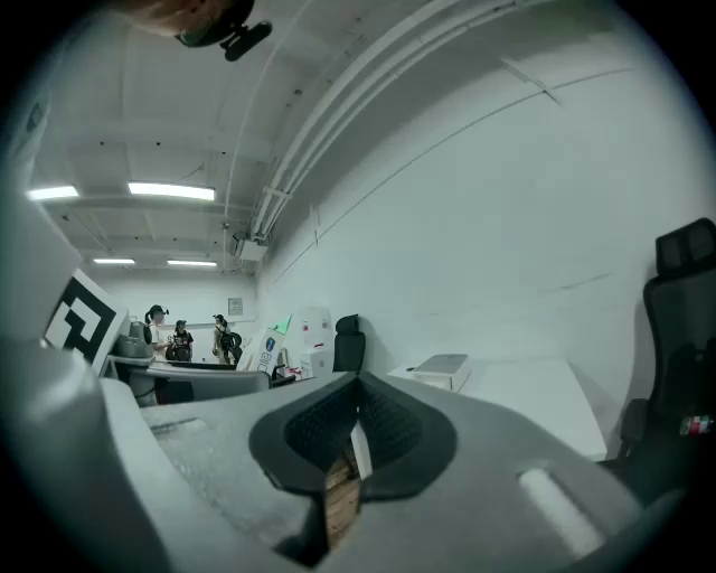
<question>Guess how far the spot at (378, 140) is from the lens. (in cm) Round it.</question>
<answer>130 cm</answer>
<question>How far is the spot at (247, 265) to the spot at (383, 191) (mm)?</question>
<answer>5327 mm</answer>
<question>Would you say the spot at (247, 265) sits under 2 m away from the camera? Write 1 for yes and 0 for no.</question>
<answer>0</answer>
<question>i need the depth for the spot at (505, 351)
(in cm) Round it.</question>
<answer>66 cm</answer>
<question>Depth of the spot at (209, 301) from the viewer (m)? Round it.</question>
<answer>4.35 m</answer>
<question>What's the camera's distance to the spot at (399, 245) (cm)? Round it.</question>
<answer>116 cm</answer>
